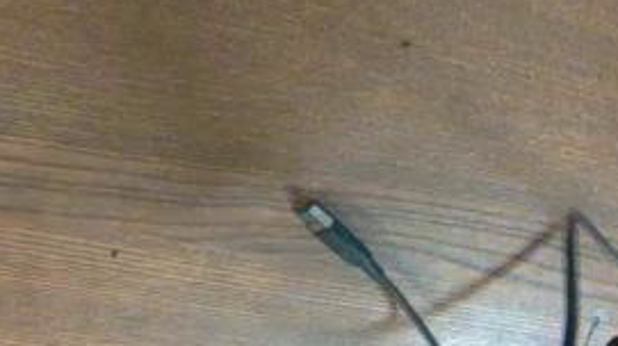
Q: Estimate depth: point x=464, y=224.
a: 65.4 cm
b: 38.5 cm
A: b
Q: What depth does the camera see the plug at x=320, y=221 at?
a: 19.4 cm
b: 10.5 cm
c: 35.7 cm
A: c
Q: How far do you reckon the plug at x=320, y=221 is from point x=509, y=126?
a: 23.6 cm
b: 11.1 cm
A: b
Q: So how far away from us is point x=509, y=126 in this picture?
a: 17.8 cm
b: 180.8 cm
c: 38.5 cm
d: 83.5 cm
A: c
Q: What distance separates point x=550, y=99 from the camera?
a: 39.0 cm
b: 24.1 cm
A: a
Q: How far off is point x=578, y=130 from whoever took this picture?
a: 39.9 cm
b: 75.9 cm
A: a
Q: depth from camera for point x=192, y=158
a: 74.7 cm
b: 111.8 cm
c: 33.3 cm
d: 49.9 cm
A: c
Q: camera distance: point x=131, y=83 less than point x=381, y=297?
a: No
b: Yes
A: b
